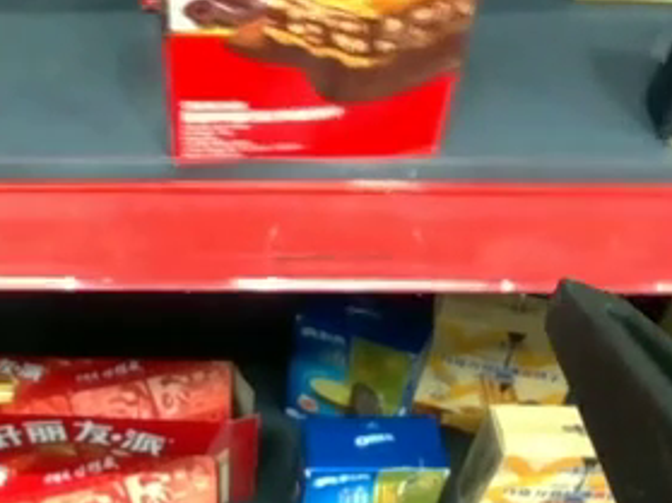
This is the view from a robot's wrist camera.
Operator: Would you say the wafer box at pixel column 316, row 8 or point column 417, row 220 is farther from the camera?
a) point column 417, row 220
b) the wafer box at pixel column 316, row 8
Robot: a) point column 417, row 220
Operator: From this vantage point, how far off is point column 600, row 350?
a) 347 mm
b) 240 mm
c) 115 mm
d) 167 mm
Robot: c) 115 mm
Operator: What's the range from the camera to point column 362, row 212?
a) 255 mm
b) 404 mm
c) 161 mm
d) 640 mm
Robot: a) 255 mm
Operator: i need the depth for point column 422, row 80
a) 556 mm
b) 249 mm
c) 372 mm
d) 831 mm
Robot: b) 249 mm
